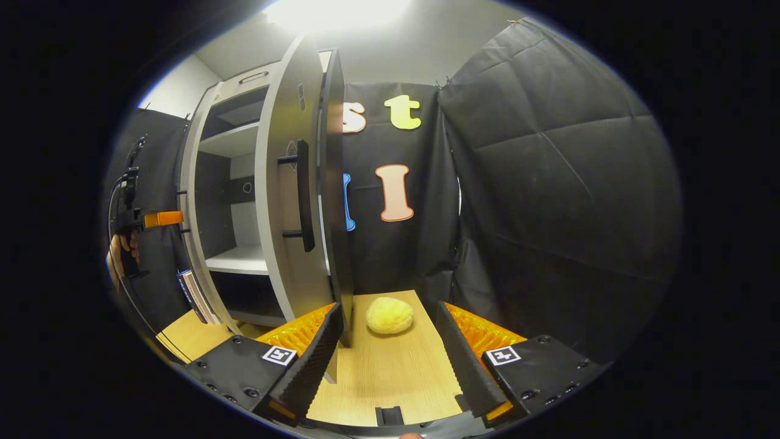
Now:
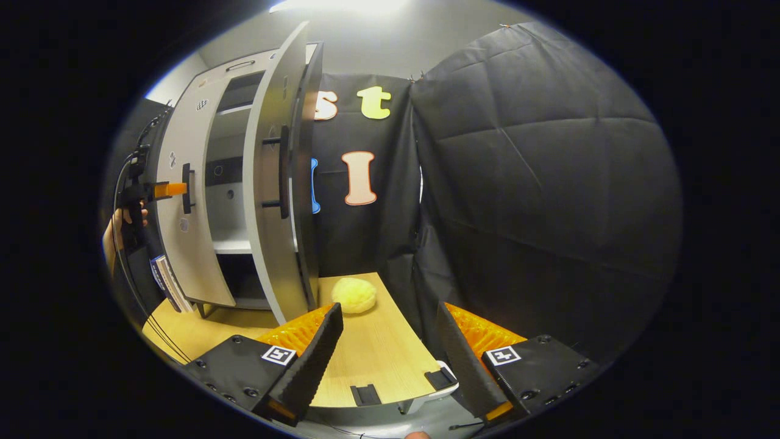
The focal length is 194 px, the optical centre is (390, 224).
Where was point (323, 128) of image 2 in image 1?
[354, 142]
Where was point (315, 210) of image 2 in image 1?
[350, 227]
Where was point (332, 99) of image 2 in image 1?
[359, 110]
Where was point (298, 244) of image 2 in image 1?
[329, 262]
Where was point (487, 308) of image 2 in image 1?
[527, 327]
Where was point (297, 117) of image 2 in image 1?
[321, 131]
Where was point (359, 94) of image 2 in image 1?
[387, 103]
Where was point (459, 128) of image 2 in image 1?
[496, 135]
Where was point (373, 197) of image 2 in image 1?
[410, 213]
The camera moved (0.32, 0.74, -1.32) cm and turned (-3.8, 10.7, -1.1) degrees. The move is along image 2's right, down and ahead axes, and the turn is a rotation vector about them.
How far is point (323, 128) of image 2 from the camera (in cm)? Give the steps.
In image 1: (354, 142)
Lens distortion: too large to triangulate
Estimated depth ≈ 25.8 cm
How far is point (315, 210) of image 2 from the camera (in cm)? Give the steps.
In image 1: (350, 227)
Lens distortion: small
Without the rotation = (350, 227) rotated by (3.8, -10.7, 1.1) degrees = (310, 213)
Disparity in x = 310 − 315 = -5 px, too small to triangulate
Estimated depth ≈ 27.0 cm
